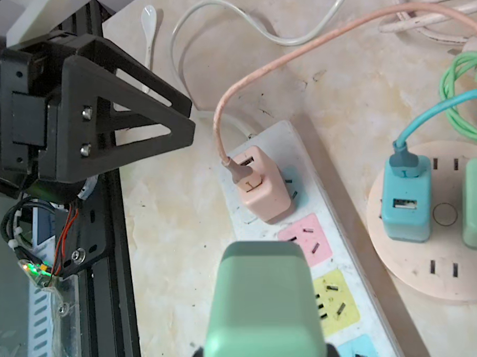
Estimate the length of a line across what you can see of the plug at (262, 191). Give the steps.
Real span ≈ 5.3 cm
Edge pixels: (245, 150), (275, 220)
Span in pixels = sqrt((275 - 245)^2 + (220 - 150)^2) = 76 px
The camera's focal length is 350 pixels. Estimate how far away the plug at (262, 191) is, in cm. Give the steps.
Depth = focal length * real span / span in pixels = 350 * 5.3 / 76 = 24.4 cm
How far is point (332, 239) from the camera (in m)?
0.254
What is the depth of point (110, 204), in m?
0.392
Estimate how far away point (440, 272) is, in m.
0.221
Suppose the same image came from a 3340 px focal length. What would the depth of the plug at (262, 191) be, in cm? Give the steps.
Depth = focal length * real span / span in pixels = 3340 * 5.3 / 76 = 232.9 cm
